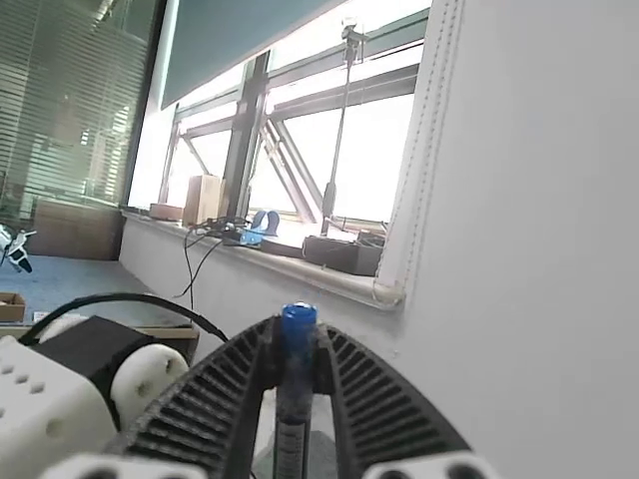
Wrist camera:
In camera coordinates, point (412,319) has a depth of 0.65 m.
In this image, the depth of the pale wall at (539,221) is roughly 0.52 m.
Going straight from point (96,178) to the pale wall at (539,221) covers 2.65 m.
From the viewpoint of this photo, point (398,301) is 0.67 m away.
